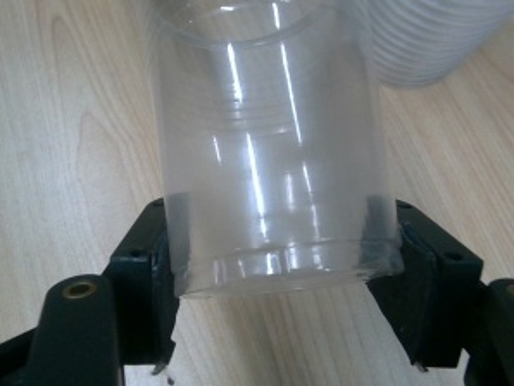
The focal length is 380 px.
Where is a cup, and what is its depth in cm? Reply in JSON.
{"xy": [282, 217], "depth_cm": 6.8}
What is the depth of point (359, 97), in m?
0.07
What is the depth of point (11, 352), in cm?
6.3
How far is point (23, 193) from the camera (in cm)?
17.7
